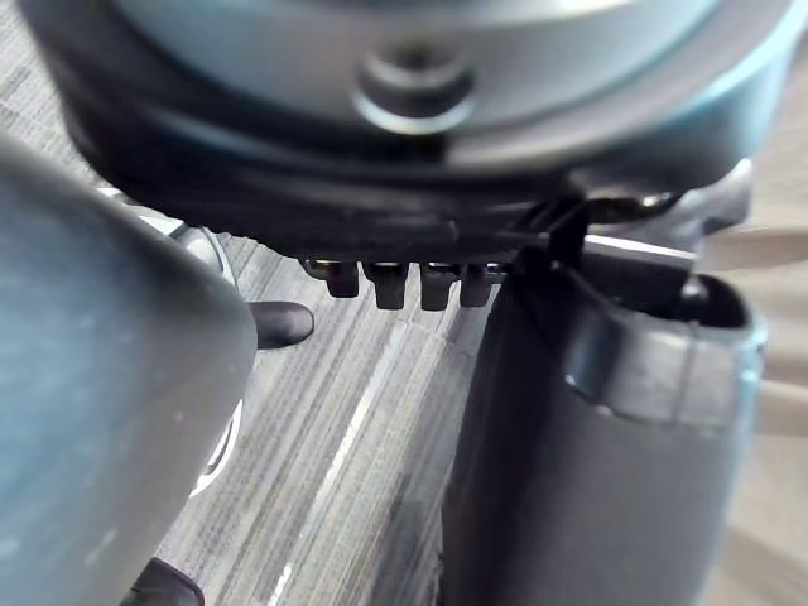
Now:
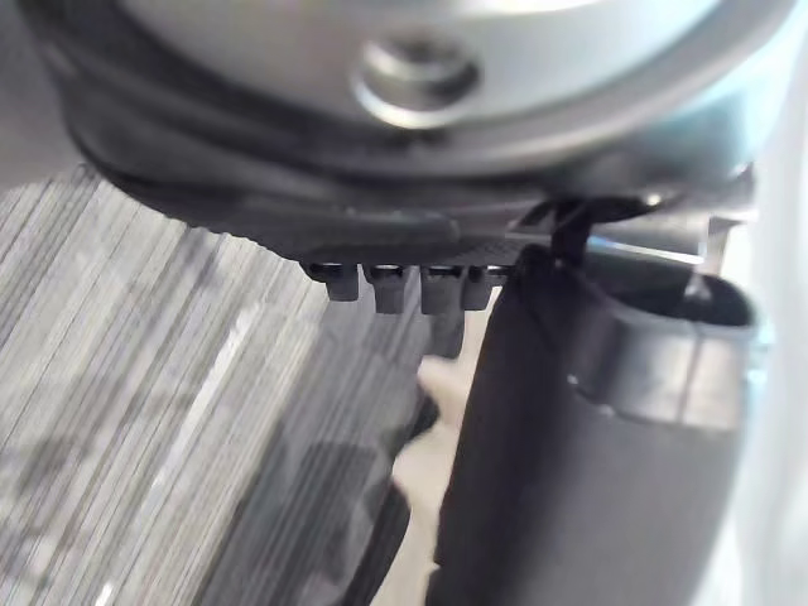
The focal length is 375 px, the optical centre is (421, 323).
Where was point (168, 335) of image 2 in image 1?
[348, 343]
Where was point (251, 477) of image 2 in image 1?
[407, 477]
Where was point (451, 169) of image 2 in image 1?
moved
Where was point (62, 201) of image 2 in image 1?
hidden
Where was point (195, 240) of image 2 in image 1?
hidden
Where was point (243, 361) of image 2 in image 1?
[403, 368]
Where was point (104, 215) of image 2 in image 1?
hidden
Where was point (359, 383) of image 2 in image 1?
hidden
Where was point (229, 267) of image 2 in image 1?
hidden
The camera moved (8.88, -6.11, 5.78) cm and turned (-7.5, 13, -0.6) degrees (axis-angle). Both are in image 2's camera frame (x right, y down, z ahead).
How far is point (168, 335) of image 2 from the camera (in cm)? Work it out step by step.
In image 1: (348, 343)
Lens distortion: small
Corrected for the turn = (348, 343) rotated by (7.5, -13, 0.6) degrees = (254, 292)
Disparity in x = 254 − 168 = 86 px
Pixels from centre = 254 − 421 = -167 px
Depth = (focal length × move right − pixels from centre × move ahead) ÷ disparity = (375 × 8.88 − (-167) × 5.78) ÷ 86 = (3330 − (-965.26)) ÷ 86 = 4295.26 ÷ 86 = 49.9 cm
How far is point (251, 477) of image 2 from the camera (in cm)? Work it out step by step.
In image 1: (407, 477)
Lens distortion: small
Corrected for the turn = (407, 477) rotated by (7.5, -13, 0.6) degrees = (321, 426)
Disparity in x = 321 − 251 = 70 px
Pixels from centre = 321 − 421 = -100 px
Depth = (focal length × move right − pixels from centre × move ahead) ÷ disparity = (375 × 8.88 − (-100) × 5.78) ÷ 70 = (3330 − (-578)) ÷ 70 = 3908 ÷ 70 = 55.8 cm
